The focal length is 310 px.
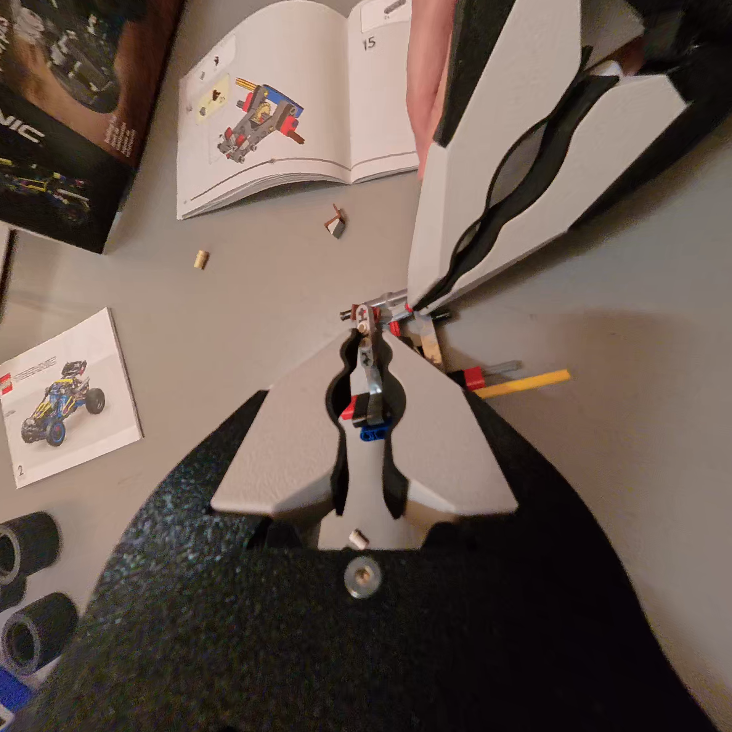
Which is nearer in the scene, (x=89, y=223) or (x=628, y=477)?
(x=628, y=477)

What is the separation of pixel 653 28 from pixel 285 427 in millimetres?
151

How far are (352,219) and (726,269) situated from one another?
178 millimetres

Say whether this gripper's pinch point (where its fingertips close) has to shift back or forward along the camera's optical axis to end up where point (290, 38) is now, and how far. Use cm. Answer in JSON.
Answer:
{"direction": "forward", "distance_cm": 2.6}

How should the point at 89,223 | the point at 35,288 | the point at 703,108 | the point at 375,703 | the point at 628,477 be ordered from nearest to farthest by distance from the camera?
the point at 375,703, the point at 703,108, the point at 628,477, the point at 89,223, the point at 35,288

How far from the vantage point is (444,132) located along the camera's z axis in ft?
0.308

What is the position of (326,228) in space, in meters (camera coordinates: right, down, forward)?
(-0.023, -0.081, 0.181)

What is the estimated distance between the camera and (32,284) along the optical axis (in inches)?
10.25

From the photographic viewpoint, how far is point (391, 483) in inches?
3.01

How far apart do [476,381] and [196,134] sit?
0.796 feet

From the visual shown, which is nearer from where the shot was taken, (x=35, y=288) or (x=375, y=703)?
(x=375, y=703)

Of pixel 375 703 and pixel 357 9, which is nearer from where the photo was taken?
pixel 375 703

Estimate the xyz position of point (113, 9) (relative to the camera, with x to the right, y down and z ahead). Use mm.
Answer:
(-156, -220, 190)

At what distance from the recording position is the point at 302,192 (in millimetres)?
193

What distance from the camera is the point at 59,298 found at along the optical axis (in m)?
0.250

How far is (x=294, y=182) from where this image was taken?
195 millimetres

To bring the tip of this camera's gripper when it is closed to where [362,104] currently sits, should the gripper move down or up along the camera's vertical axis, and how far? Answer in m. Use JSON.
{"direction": "up", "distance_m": 0.140}

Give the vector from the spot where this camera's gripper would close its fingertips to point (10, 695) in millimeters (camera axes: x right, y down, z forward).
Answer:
(-270, 265, 80)

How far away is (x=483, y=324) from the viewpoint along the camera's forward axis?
0.528 ft

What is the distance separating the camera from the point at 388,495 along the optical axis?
0.077 m

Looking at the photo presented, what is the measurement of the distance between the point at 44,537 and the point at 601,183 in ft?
1.300

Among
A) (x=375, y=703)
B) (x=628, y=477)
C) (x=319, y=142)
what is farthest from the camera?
(x=319, y=142)

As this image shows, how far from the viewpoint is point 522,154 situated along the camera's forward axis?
15.9 cm

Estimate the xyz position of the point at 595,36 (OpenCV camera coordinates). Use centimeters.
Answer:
(7.2, -10.3, 9.6)

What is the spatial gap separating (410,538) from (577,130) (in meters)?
0.185

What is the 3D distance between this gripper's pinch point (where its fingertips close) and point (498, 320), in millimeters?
69

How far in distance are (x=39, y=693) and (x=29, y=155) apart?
352 millimetres
